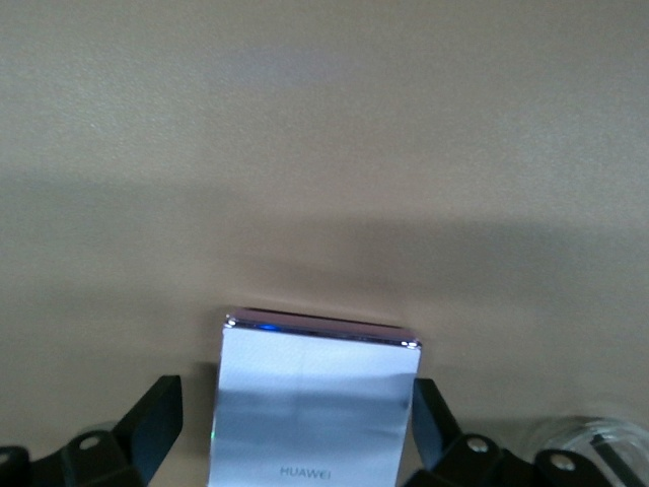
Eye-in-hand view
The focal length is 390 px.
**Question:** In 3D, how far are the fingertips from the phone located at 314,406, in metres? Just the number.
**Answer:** 0.015

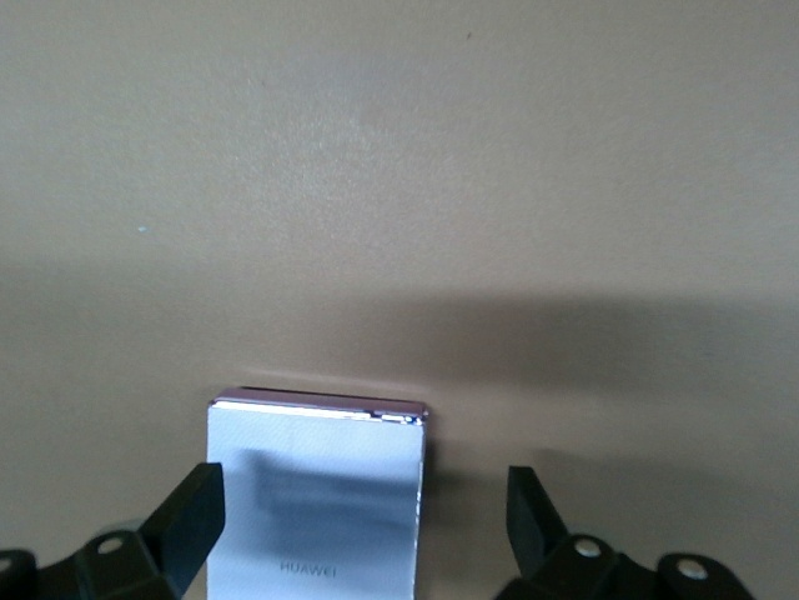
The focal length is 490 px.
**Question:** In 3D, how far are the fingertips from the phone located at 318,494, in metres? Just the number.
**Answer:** 0.018

